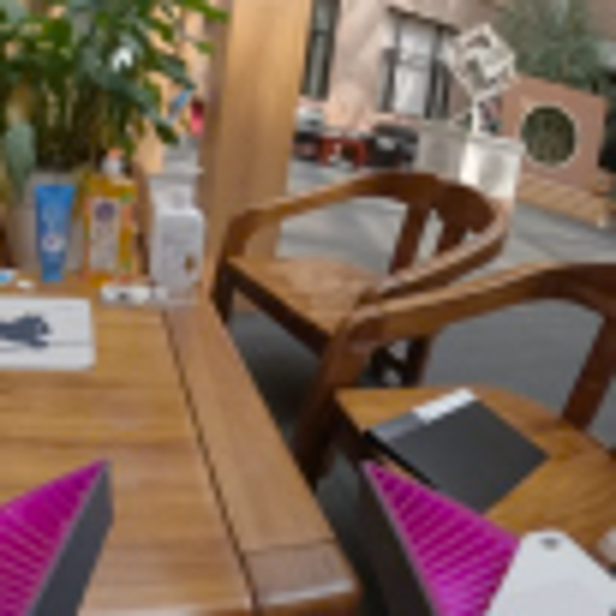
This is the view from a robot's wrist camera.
Ranking the plant at (32, 44) and the point at (349, 110) by depth, the farther comes out as the point at (349, 110).
The segment joining the wooden chair at (583, 391) and the plant at (32, 44) has a length of 149 centimeters.
In this image, the depth of the wooden chair at (583, 391) is roughly 102 centimeters.
From the viewpoint, the point at (325, 92) is farther than the point at (164, 272) by approximately 639 centimeters.
Taking depth into account, the point at (218, 457) and the point at (325, 92) are 750 centimeters apart.
The point at (44, 218) appears at a camera distance of 74 centimeters.
